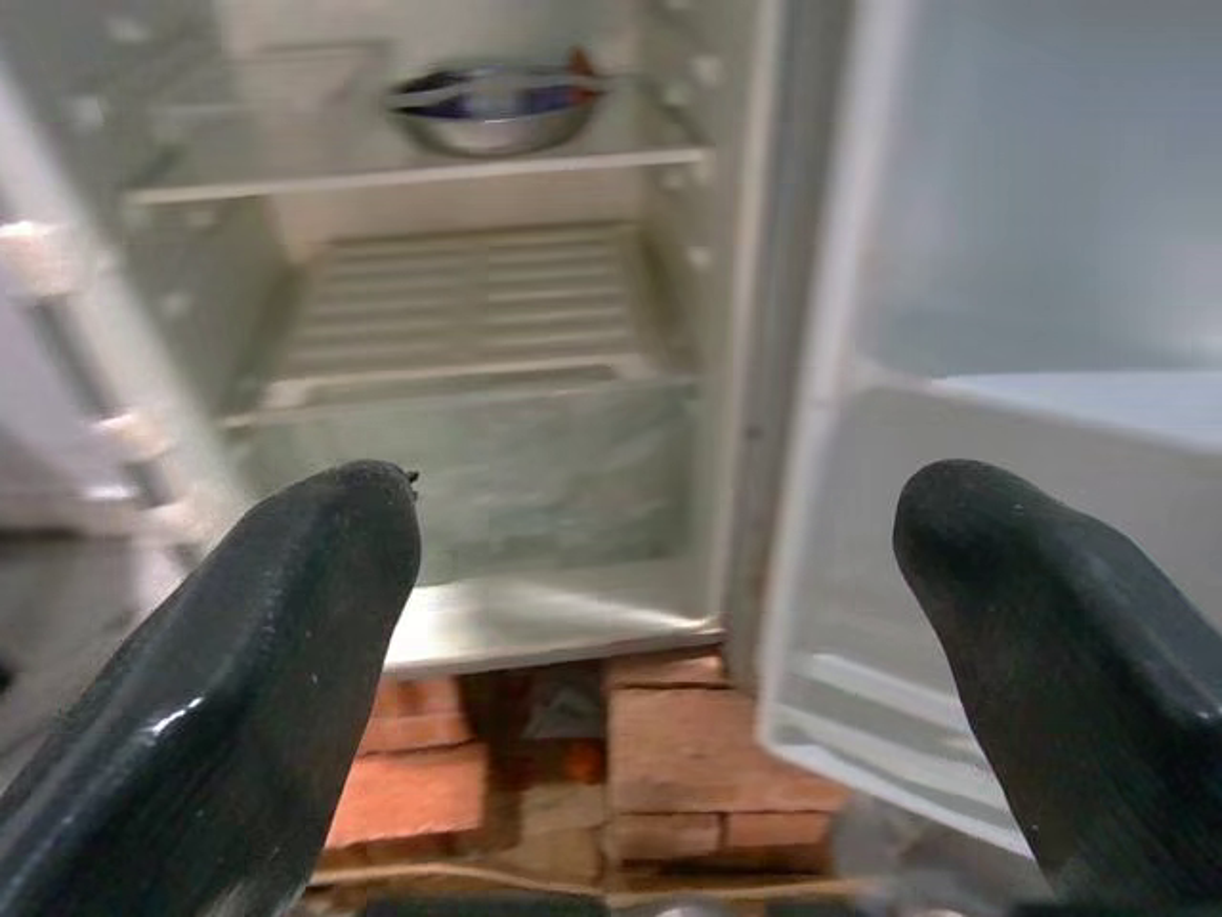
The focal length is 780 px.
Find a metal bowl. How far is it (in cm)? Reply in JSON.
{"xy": [493, 107], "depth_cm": 50.9}
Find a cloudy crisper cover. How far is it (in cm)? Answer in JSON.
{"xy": [478, 478], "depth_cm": 70.0}
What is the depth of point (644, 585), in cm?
76.8
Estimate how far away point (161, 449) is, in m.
0.517
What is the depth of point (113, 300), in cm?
47.1
